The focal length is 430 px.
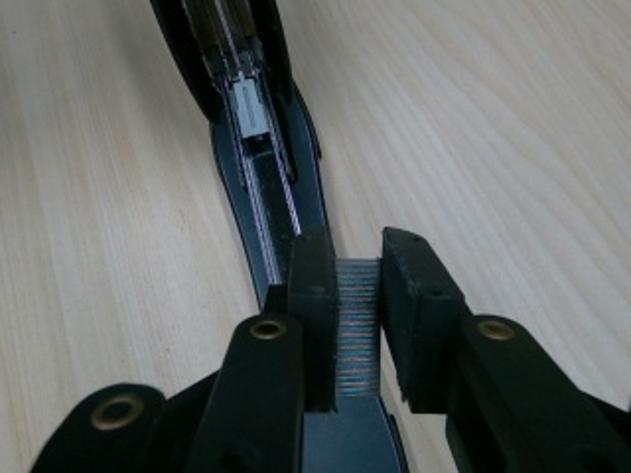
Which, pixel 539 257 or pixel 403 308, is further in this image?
pixel 539 257

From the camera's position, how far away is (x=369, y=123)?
230 mm

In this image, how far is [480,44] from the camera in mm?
238

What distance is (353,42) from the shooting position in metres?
0.25

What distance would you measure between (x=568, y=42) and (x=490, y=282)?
14.5 centimetres

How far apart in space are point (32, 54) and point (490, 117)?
0.28m

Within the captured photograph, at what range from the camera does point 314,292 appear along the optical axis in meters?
0.08

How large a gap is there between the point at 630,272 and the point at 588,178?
0.161 feet

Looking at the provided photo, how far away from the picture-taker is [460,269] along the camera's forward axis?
0.666 feet

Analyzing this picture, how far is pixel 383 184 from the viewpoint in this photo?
0.719 ft

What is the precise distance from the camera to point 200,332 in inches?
8.13

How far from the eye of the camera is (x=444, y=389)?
7.8 centimetres

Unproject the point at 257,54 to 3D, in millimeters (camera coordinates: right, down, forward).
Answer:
(-26, -83, 195)

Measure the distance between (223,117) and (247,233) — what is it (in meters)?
0.06

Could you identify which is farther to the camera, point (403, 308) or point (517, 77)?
point (517, 77)

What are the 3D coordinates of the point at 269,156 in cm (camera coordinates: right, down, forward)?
(-2.1, -3.6, 19.3)

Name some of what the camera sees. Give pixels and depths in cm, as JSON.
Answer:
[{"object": "exposed magazine channel", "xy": [257, 138], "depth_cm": 19.2}]

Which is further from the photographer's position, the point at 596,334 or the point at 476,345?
the point at 596,334
